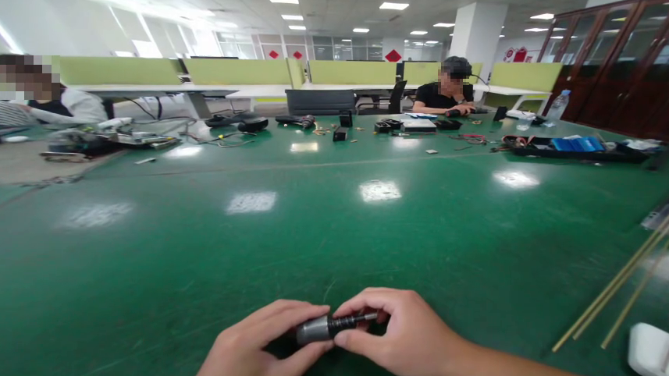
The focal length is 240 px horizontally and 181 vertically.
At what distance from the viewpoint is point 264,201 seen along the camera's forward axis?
1.952 feet

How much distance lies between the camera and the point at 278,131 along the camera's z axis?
1.182 meters

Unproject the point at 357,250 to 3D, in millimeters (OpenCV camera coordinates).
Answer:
(43, 141, 426)

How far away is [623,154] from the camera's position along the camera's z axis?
2.180ft

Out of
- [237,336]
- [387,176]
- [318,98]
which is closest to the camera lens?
[237,336]

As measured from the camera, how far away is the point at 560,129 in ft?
3.479

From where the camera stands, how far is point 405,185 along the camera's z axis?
0.613 metres

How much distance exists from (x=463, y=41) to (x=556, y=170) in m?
6.230

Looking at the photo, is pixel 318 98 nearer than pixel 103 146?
No

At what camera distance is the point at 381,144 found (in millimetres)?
942

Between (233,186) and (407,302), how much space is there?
1.808ft

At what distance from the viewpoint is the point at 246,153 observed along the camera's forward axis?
3.018ft

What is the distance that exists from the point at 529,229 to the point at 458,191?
189 millimetres

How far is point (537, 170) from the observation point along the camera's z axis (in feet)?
2.066

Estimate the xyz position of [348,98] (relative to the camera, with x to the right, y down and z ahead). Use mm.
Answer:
(99, -853, 1695)

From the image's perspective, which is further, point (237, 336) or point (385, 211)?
point (385, 211)

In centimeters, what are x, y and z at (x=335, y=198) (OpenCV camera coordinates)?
(0.6, 3.1, 58.4)

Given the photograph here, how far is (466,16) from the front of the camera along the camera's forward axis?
4.328 metres

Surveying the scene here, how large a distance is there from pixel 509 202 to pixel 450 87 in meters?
1.408

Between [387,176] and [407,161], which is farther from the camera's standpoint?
[407,161]

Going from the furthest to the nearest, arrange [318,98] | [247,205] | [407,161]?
[318,98] → [407,161] → [247,205]

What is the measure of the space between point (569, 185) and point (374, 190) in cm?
52.9

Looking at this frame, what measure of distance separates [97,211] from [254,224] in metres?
0.363
